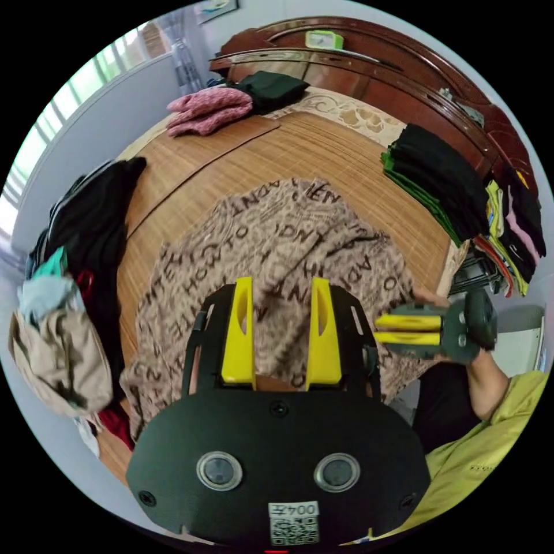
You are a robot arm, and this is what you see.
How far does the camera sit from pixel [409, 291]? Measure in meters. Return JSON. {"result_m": 0.406}
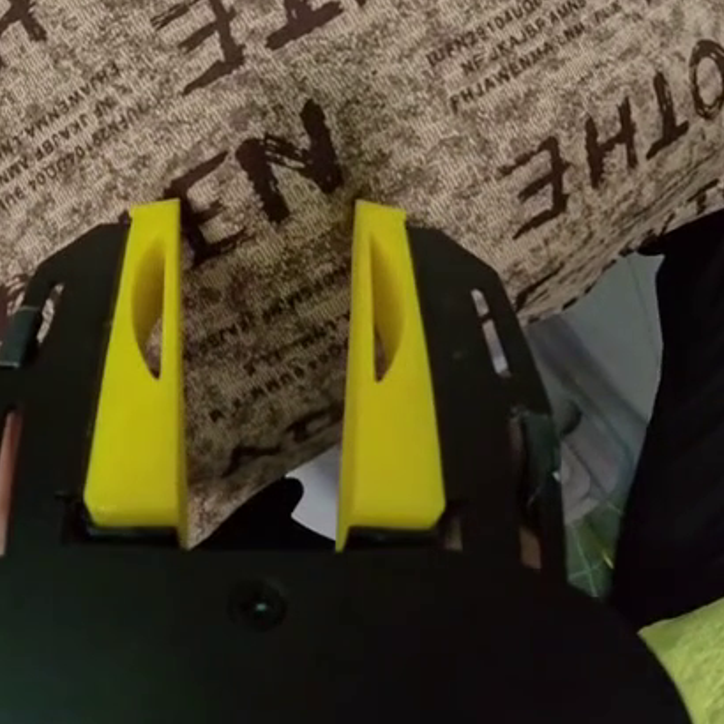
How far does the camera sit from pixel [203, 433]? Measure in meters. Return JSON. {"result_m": 0.299}
